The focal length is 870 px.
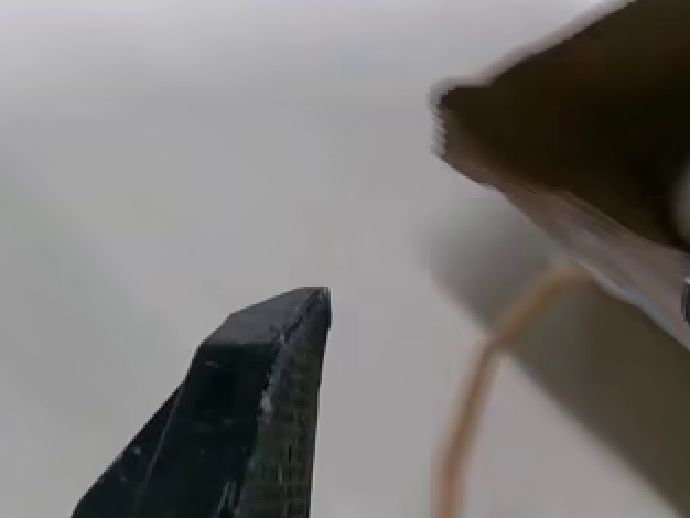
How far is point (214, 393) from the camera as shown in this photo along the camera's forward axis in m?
0.074

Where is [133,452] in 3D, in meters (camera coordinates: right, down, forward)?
(-0.017, 0.015, 0.070)

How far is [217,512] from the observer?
64 mm

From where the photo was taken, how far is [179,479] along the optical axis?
67 mm

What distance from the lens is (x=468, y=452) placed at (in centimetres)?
20.7

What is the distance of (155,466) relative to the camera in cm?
6.8

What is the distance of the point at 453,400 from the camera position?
215mm

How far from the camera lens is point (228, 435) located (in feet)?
0.229

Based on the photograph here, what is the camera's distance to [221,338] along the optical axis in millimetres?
80

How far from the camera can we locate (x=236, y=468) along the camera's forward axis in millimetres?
67
